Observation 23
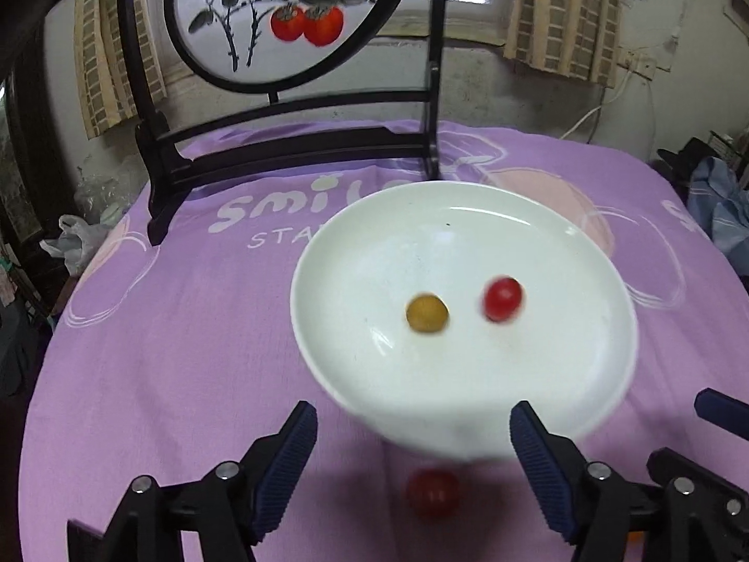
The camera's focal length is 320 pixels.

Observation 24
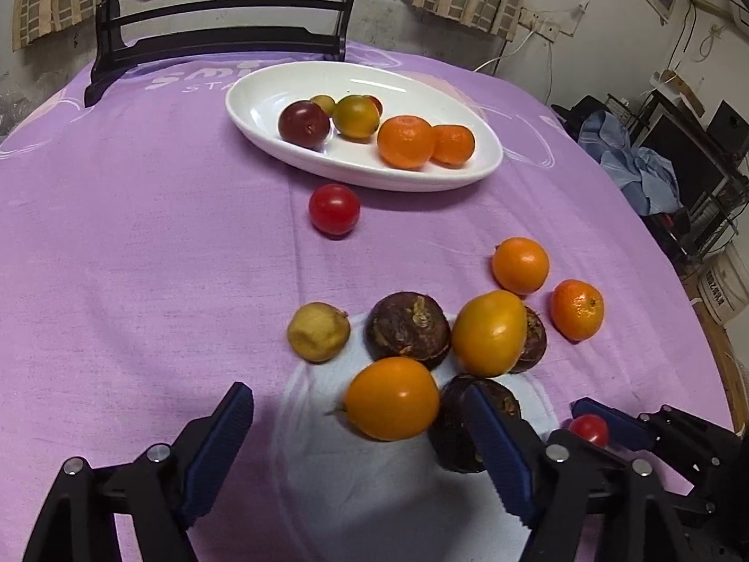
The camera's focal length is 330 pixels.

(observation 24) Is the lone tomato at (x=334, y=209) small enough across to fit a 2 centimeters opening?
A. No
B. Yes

A.

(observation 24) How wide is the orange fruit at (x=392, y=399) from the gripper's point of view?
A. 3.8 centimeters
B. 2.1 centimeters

A.

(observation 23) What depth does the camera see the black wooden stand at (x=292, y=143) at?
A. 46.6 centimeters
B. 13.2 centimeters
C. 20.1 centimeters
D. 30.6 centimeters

D.

